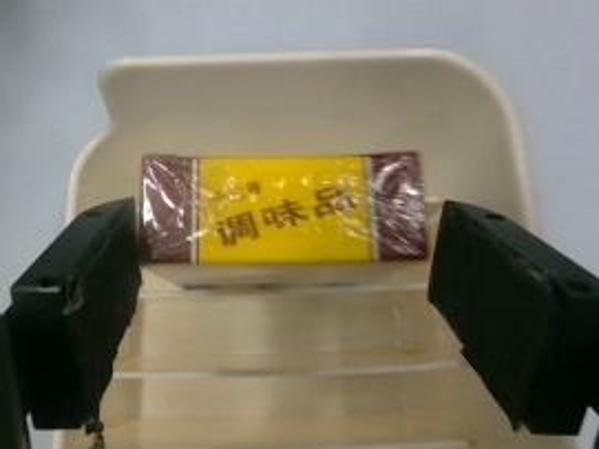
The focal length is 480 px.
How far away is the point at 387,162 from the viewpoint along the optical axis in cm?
10.2

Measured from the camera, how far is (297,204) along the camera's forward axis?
9.8 centimetres

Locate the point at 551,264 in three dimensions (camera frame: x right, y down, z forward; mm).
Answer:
(37, 6, 76)

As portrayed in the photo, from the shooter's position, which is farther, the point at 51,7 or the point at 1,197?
the point at 51,7

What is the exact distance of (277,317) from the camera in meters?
0.218

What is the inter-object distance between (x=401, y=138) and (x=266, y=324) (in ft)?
0.328

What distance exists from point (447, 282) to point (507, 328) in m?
0.019

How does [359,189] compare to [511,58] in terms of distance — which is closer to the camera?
[359,189]

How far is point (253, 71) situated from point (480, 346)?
0.323ft

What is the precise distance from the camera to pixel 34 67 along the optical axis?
229mm

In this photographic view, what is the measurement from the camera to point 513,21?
0.267 meters

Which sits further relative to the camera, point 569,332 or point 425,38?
point 425,38

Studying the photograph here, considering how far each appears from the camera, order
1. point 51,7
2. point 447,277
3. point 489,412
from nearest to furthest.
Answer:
point 447,277, point 489,412, point 51,7

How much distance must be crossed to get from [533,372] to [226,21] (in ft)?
0.746

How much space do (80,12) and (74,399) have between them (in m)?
0.236

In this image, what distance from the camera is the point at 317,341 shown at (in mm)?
218

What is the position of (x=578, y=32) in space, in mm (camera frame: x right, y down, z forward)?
(145, -101, 269)

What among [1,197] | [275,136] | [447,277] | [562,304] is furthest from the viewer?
[1,197]

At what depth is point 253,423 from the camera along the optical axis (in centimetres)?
20.7

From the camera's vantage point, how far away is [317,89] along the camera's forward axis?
15.5 centimetres

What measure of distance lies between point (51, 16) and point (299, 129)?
0.163 metres

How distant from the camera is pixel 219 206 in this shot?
0.314 feet

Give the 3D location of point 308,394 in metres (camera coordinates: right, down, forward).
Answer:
(0.003, 0.074, 0.212)
